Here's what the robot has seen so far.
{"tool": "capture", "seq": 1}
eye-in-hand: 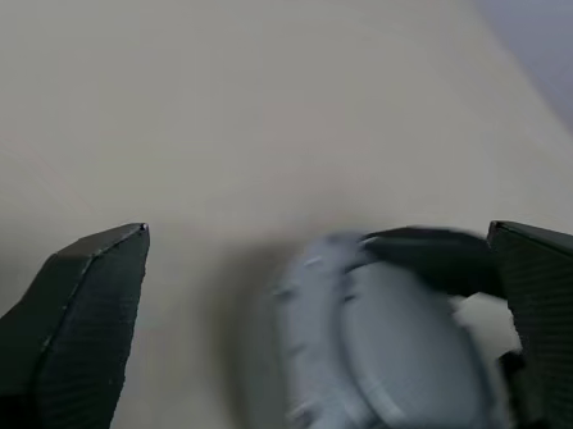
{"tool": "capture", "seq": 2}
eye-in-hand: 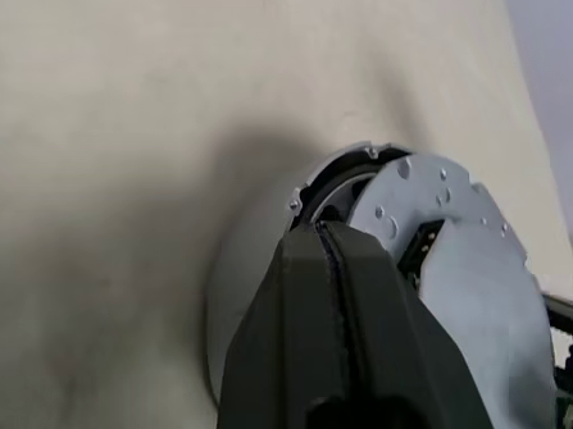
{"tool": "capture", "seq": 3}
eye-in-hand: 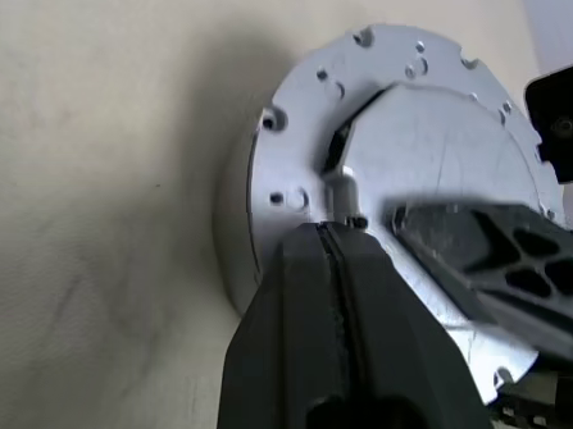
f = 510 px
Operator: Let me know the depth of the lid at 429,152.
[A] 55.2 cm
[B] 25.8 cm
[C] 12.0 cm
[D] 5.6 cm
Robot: C
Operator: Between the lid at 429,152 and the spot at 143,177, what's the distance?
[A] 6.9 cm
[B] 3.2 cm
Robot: A
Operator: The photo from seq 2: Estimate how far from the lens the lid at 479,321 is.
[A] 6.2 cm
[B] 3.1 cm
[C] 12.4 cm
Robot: C
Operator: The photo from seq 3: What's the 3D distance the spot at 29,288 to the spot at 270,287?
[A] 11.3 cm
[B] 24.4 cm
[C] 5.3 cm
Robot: C
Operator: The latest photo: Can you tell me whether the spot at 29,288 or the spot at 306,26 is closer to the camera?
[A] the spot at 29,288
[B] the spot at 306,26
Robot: A
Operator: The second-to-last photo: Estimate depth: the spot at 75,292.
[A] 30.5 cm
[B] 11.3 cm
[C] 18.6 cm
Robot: B
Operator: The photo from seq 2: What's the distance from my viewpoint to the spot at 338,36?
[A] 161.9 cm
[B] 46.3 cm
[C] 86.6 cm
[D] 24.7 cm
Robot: D
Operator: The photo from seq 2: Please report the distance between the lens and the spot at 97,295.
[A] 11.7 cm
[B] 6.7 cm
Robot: A
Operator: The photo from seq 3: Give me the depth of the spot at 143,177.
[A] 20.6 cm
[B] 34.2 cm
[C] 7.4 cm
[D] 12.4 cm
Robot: D
